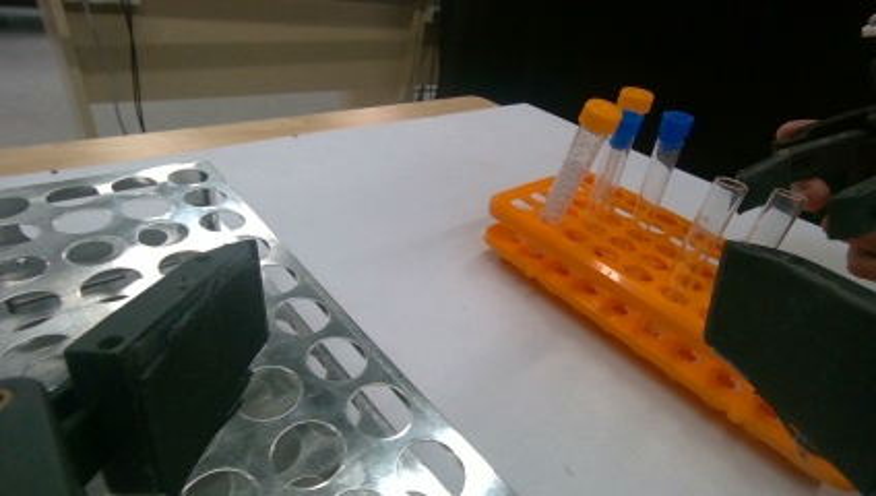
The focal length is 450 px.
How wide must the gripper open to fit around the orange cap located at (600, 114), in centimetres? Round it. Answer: 2 cm
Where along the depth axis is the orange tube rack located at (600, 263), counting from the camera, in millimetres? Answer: 265 mm
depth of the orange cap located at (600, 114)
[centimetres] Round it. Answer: 24 cm
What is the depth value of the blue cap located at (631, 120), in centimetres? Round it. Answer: 25 cm
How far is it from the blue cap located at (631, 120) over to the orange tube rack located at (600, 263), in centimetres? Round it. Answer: 8 cm
